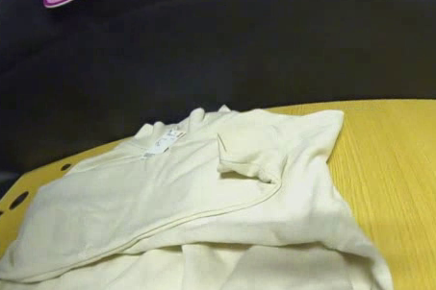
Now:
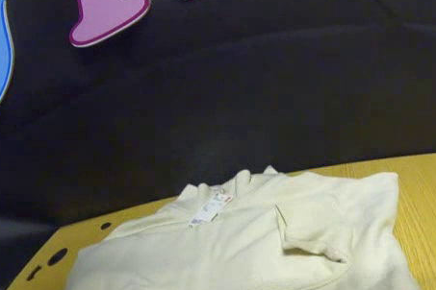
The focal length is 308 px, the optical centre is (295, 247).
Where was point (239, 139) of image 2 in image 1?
[198, 85]
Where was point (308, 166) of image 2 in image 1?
[260, 106]
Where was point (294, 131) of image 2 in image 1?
[248, 75]
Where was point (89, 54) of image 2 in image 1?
[59, 13]
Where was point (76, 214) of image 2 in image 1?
[40, 160]
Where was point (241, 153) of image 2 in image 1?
[200, 98]
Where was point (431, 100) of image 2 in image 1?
[386, 50]
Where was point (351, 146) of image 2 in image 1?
[303, 90]
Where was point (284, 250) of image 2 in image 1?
[221, 173]
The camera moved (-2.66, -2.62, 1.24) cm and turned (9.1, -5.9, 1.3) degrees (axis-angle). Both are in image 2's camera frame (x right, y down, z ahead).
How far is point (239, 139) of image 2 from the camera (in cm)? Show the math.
Same point in image 1: (198, 85)
Lens distortion: too large to triangulate
Estimated depth ≈ 36.2 cm
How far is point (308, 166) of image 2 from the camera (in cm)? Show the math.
Same point in image 1: (260, 106)
Lens distortion: too large to triangulate
Estimated depth ≈ 38.7 cm
